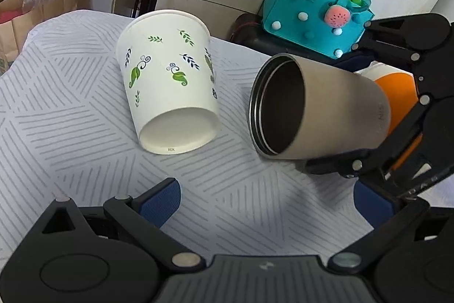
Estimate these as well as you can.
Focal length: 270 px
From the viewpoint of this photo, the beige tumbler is 164 mm away.
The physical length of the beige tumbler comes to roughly 114 mm.
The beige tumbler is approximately 65 mm in width.
